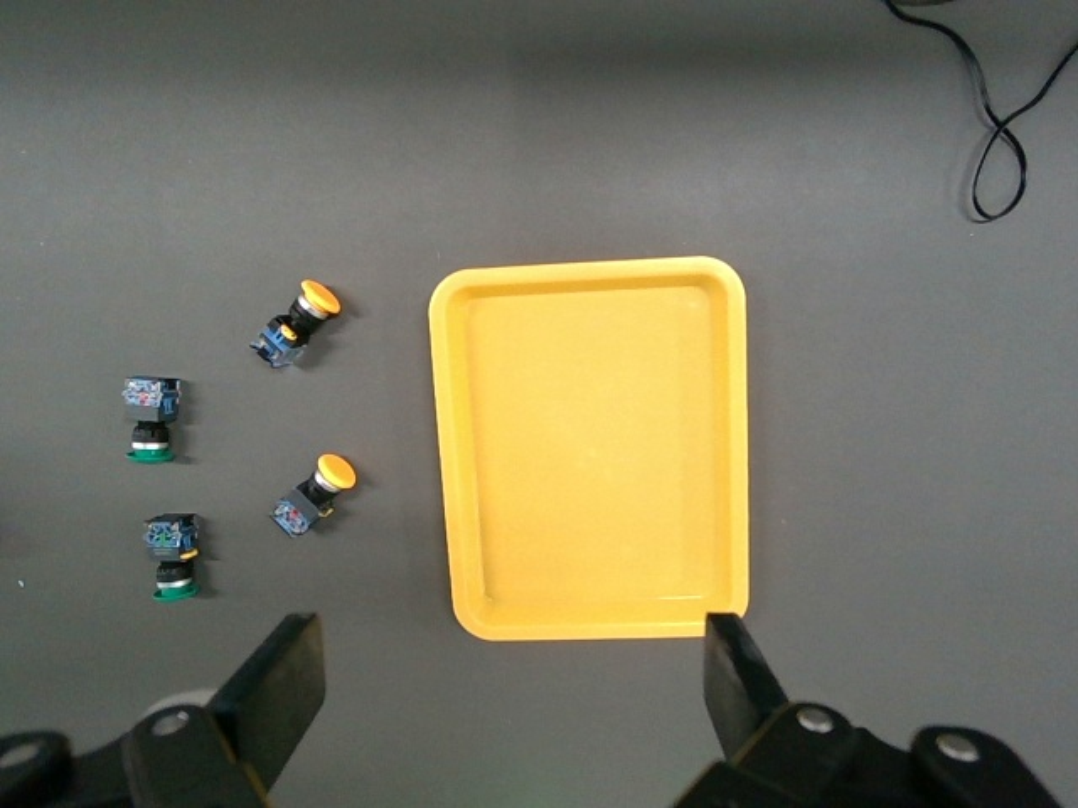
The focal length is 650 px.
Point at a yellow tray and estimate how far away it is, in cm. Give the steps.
Location: (590, 379)
Edge pixels: (584, 263), (604, 637)
Span in the image = sqrt((604 - 584)^2 + (637 - 263)^2) = 375 px
Real span: about 33.6 cm
Depth = focal length * real span / span in the image = 650 * 33.6 / 375 = 58.2 cm
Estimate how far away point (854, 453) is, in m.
0.578
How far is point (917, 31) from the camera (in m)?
0.524
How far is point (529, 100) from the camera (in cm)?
55.1
